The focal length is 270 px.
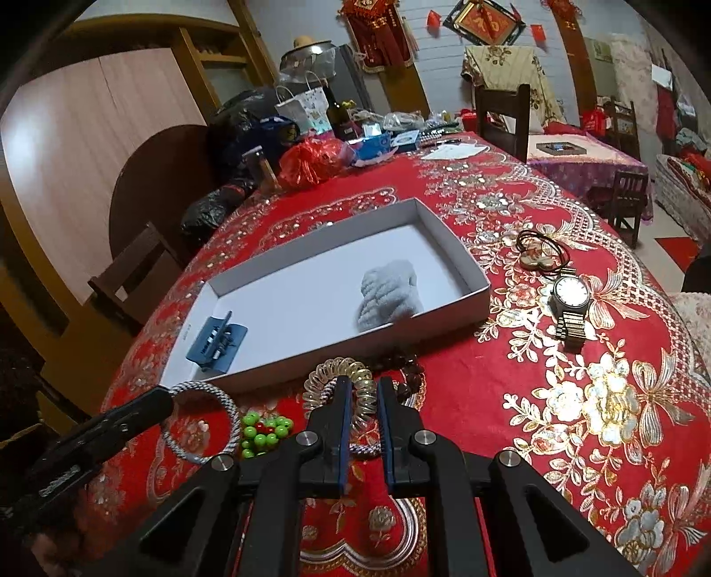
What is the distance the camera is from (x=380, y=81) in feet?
6.135

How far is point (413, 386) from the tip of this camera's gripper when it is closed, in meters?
0.068

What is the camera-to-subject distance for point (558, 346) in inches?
6.44

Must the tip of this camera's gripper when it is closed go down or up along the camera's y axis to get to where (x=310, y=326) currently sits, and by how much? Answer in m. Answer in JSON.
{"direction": "up", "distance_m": 0.026}

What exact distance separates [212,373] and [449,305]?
253 mm

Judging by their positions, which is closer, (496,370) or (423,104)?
(496,370)

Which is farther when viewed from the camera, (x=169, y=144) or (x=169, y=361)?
(x=169, y=144)

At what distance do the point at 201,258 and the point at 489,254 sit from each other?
2.185 ft

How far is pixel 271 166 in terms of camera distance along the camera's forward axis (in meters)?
0.808

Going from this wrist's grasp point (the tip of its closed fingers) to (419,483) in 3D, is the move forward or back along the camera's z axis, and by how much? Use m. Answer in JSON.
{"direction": "back", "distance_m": 0.064}

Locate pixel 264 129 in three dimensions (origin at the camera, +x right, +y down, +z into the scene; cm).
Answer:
(-31.5, -62.7, 72.8)

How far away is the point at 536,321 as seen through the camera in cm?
18.6

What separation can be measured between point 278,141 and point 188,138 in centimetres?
81.5

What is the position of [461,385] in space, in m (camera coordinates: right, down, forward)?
(0.072, 0.048, 0.176)

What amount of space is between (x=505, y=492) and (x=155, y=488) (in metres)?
0.306

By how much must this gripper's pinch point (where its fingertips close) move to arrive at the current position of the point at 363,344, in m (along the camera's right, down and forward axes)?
(0.003, -0.015, 0.072)

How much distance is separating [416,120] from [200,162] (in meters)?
1.133

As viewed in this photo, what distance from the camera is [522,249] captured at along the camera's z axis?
24.3cm

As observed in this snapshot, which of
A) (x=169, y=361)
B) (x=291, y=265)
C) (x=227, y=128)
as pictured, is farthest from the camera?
(x=227, y=128)

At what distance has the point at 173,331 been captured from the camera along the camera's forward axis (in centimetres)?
39.0

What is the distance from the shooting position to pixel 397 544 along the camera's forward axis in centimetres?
11.5

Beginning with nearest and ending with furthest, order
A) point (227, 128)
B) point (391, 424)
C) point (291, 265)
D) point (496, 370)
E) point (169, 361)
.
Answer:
point (391, 424), point (496, 370), point (169, 361), point (291, 265), point (227, 128)

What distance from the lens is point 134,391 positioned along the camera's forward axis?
314 millimetres

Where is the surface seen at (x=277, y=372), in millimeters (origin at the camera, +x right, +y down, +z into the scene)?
(-66, 46, 216)

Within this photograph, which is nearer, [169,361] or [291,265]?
[169,361]

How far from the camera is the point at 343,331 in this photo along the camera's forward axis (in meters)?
0.250

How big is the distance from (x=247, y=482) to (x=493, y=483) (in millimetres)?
71
